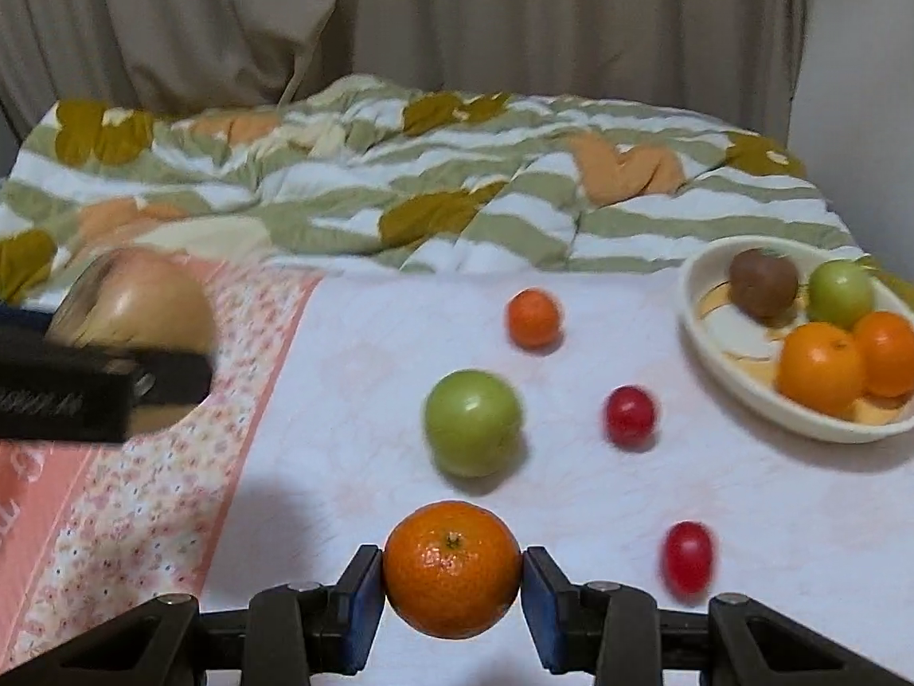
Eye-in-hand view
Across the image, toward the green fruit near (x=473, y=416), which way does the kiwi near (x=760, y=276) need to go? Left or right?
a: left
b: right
a
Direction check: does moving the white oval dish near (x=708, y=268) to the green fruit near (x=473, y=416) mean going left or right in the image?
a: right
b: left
b
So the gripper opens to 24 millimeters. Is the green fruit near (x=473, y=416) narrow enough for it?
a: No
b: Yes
a
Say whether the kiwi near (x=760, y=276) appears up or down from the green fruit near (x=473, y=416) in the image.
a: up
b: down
a
